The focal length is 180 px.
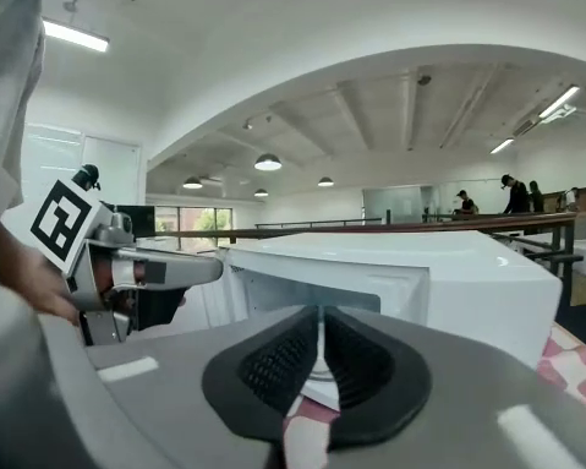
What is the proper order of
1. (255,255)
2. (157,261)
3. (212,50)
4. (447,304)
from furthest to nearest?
1. (212,50)
2. (255,255)
3. (157,261)
4. (447,304)

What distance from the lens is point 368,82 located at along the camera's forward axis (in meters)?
2.614

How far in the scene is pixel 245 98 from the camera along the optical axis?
137.9cm

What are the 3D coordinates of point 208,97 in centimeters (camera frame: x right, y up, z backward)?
(-99.6, 147.1, -166.8)

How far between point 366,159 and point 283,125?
3.284 meters

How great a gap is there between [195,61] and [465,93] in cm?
499.1

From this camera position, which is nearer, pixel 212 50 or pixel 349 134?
pixel 212 50

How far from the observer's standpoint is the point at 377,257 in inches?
6.48

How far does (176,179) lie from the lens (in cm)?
506.4

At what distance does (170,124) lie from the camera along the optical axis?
2146 mm

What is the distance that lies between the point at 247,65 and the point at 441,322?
7.140ft

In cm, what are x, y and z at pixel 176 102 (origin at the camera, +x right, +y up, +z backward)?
(-173.9, 179.6, -207.1)

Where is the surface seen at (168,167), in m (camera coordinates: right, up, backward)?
(-3.751, 1.857, -4.829)

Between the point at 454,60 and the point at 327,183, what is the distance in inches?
186.25

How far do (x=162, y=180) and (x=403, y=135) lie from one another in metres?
7.221

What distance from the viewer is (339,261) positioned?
7.14 inches

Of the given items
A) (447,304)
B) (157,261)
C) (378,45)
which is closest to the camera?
(447,304)

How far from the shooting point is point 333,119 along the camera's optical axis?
13.053 feet

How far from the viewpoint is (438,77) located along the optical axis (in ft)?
6.453

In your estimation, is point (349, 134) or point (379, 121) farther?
point (349, 134)

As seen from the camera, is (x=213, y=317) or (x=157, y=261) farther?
(x=213, y=317)

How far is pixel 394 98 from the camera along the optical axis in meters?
2.938

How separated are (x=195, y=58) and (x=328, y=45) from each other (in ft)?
7.127
